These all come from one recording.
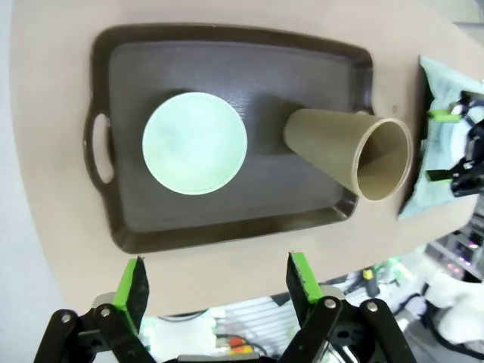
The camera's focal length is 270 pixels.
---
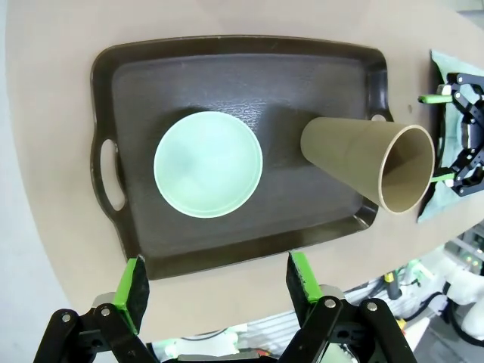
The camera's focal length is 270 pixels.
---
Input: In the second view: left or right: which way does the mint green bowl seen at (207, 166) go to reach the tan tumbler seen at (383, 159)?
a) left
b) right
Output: b)
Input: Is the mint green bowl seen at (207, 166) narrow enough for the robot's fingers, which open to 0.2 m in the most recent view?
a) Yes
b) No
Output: a)
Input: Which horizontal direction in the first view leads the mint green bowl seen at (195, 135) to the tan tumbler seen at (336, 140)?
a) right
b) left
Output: a)
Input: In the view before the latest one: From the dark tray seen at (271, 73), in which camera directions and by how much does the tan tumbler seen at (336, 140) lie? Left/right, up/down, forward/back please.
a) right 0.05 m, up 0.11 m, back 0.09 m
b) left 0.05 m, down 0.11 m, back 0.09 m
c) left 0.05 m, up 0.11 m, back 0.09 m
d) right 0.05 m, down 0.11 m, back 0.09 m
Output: d)
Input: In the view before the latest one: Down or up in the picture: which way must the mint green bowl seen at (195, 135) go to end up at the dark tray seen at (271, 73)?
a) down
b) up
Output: b)
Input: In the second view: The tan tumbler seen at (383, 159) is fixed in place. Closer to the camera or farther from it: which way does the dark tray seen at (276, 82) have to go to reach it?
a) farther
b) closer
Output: b)
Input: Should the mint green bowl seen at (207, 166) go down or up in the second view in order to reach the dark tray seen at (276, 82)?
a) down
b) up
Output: b)
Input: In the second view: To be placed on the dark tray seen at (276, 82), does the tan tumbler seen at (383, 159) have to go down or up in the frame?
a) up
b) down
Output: a)
